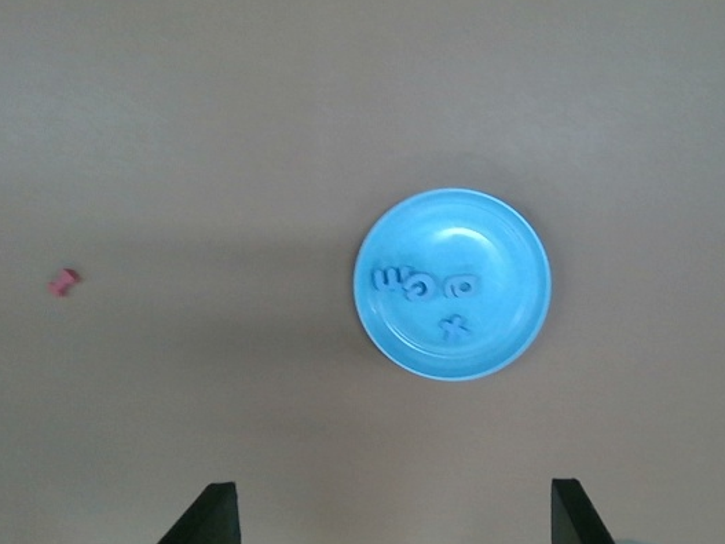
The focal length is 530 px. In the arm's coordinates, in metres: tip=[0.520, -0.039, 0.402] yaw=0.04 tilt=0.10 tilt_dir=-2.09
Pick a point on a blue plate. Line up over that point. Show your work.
Blue plate: at (495, 244)
Where the gripper would land: (435, 275)
Offset right in the image ≈ 0.062 m
Offset up in the image ≈ 0.033 m
Image right, in the arm's axes = (cos(yaw), sin(yaw)) = (cos(0.04), sin(0.04)) = (0.999, 0.040)
Image up, in the arm's axes = (-sin(yaw), cos(yaw)) = (-0.040, 0.999)
Move = offset right × image right + offset up × image up = 0.062 × (0.999, 0.040) + 0.033 × (-0.040, 0.999) = (0.061, 0.035) m
New position = tip + move = (0.520, -0.039) + (0.061, 0.035) = (0.581, -0.004) m
Length of the move = √(0.061² + 0.035²) = 0.070 m
Lined up already (within 0.02 m)? 0.070 ≥ 0.02, so no
